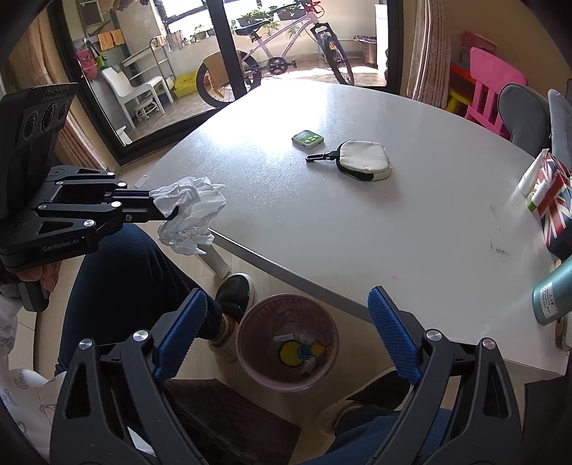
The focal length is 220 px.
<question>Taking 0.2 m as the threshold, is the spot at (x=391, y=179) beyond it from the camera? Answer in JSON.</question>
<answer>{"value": true}</answer>
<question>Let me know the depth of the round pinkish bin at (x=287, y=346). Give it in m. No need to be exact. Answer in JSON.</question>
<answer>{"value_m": 0.55}</answer>
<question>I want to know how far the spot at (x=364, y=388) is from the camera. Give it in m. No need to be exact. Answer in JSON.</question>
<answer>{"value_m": 0.45}</answer>
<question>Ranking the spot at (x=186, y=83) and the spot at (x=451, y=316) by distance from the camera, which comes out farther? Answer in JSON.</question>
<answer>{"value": "spot at (x=186, y=83)"}</answer>
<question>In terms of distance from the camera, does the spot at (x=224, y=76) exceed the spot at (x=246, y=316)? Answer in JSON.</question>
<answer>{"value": true}</answer>
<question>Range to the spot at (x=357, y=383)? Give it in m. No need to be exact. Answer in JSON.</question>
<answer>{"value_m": 0.48}</answer>
